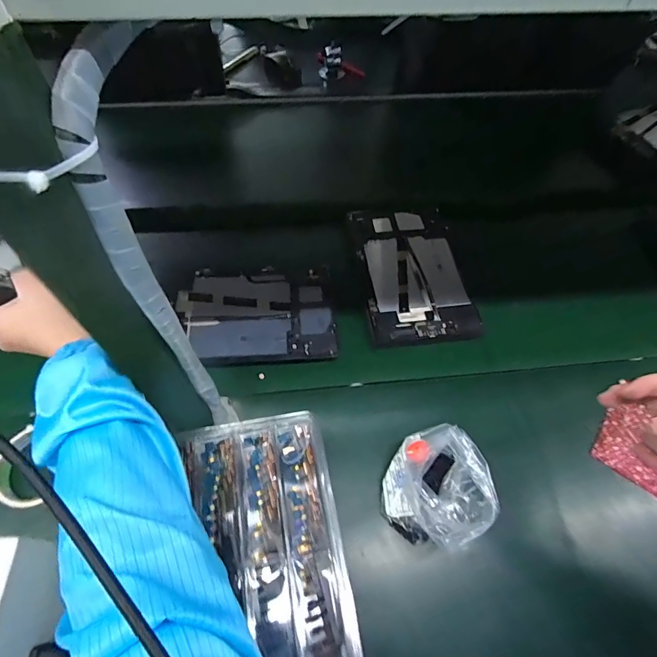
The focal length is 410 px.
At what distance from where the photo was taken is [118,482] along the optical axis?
272 millimetres

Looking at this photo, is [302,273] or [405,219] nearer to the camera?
[302,273]

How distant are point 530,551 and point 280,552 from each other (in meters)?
0.29

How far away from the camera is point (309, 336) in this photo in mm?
533

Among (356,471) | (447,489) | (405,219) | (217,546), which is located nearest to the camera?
(217,546)

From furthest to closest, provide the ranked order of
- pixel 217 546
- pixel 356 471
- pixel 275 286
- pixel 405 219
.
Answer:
pixel 405 219 → pixel 275 286 → pixel 356 471 → pixel 217 546

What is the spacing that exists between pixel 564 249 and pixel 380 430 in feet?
2.11

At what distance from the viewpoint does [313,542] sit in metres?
0.39

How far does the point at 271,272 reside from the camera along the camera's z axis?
0.58m

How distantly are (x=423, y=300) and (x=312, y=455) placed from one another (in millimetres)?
270

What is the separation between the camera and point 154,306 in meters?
0.27

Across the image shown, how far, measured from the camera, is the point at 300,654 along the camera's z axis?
33.9cm

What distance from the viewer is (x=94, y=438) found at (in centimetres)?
28.7

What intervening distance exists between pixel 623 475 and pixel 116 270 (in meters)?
0.56

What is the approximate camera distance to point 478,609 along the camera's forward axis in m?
0.45

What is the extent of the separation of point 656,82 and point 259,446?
137.9 cm

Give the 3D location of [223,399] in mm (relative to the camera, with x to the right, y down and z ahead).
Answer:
(-130, 88, 495)

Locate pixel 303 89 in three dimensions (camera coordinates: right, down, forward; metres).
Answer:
(-0.057, -0.524, 0.910)

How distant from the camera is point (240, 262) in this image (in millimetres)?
592

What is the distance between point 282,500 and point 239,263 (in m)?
0.33

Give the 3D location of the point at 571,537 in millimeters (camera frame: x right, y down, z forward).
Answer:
(273, 237, 458)

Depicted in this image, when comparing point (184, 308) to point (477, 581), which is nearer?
point (477, 581)

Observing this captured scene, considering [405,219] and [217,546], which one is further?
[405,219]
